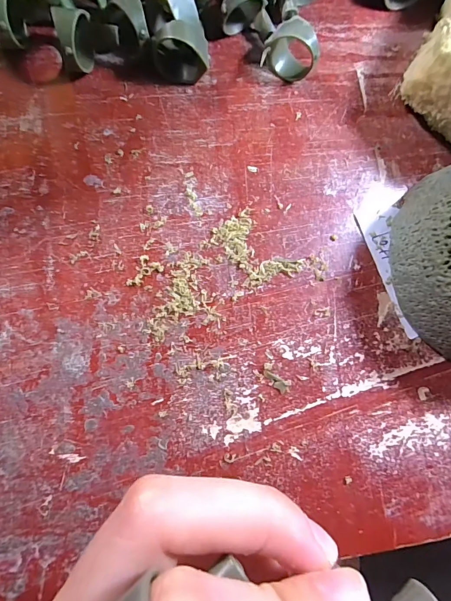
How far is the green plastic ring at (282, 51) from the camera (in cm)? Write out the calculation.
Edge pixels: (293, 16), (293, 82)
Actual size ≈ 3.5 cm
Size in the image = 82 - 16 = 66 px
Focal length ≈ 350 px
Depth = focal length × actual size / size in the image = 350 × 3.5 / 66 = 18.6 cm
